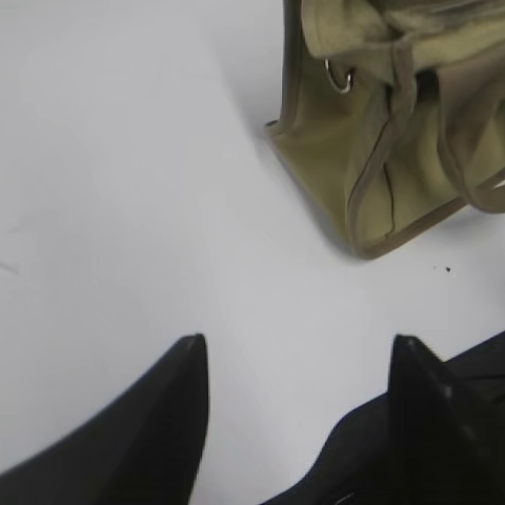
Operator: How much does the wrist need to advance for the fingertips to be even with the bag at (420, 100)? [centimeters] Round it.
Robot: 16
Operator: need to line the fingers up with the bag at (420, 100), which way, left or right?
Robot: right
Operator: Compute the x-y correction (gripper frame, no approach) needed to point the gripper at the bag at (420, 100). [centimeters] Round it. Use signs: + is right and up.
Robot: (6, 5)
